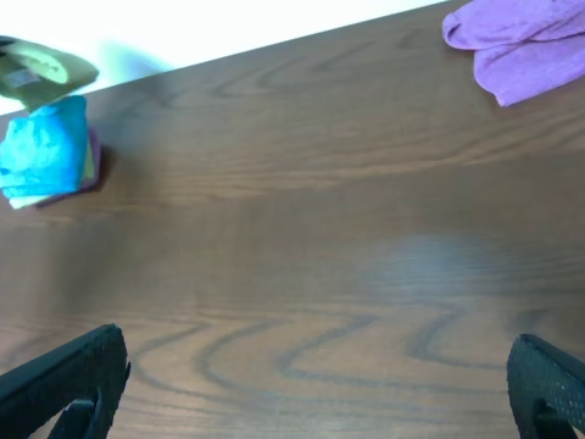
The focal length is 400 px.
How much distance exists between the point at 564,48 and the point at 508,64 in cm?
6.8

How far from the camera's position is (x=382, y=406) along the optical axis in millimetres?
355

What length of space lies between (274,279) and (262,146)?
0.727 feet

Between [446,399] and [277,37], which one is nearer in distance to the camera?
[446,399]

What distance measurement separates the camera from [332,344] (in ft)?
1.32

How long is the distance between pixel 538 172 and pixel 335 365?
303 millimetres

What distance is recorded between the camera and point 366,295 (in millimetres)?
416

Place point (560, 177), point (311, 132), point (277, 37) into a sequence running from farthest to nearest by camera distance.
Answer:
point (277, 37), point (311, 132), point (560, 177)

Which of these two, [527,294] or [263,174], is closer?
[527,294]

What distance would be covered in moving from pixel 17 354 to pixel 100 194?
259 millimetres

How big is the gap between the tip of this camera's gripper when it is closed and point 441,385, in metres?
0.30

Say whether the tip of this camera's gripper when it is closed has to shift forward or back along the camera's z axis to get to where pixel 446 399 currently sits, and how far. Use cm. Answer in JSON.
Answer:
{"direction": "forward", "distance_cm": 24.5}

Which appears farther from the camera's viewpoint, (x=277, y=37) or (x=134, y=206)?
(x=277, y=37)

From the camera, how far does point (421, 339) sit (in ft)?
1.23

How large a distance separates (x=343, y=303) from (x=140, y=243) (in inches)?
12.41

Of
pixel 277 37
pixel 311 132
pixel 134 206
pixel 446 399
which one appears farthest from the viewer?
pixel 277 37

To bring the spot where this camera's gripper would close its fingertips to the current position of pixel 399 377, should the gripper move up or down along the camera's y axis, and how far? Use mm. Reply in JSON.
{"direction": "down", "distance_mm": 113}

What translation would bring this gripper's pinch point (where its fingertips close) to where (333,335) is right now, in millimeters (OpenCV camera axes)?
(37, 85, 311)

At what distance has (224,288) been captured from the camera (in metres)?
0.48

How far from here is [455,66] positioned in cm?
54.8

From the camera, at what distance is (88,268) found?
58.4cm

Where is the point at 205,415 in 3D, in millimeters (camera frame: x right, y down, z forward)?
(-88, 200, 409)

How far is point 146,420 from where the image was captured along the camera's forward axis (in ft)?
1.41

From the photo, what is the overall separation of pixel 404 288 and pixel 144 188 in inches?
17.17

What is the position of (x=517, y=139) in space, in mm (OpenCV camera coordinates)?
(266, -94, 451)

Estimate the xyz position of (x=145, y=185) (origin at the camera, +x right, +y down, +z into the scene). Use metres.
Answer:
(-0.232, -0.053, 0.640)

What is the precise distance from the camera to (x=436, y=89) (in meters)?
0.54
